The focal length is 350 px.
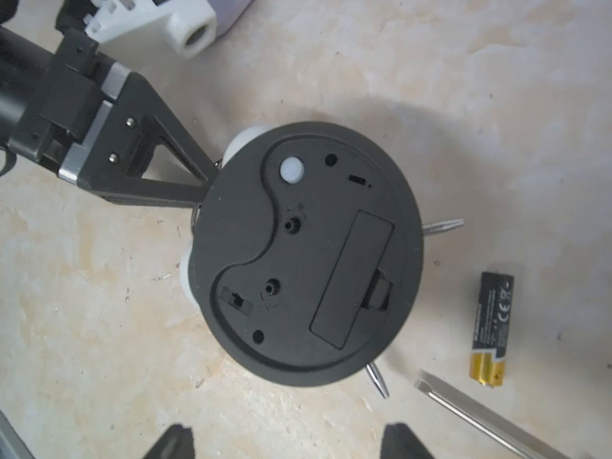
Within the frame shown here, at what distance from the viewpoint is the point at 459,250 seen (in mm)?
186

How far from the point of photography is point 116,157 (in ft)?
0.574

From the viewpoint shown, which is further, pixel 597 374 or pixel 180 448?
pixel 597 374

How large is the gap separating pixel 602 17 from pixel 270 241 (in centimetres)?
18.8

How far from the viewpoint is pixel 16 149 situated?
0.513 ft

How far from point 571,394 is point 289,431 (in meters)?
0.142

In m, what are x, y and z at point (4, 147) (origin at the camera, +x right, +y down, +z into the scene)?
(-0.163, -0.041, 0.178)

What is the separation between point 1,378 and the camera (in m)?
0.310

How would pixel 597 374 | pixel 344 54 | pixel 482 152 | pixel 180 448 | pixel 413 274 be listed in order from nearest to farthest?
pixel 180 448 < pixel 413 274 < pixel 597 374 < pixel 482 152 < pixel 344 54

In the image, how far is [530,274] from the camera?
6.81 inches

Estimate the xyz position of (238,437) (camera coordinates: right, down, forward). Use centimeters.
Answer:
(-4.4, 12.2, 21.9)

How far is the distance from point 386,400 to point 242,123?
188mm

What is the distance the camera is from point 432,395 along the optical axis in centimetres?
17.9

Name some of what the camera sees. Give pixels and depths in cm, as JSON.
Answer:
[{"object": "worktop", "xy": [548, 60], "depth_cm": 18.1}, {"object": "battery", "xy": [491, 329], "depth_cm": 16.6}]

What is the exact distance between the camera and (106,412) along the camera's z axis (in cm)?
26.2

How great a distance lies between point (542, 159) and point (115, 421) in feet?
1.051

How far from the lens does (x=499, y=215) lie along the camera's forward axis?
0.181m
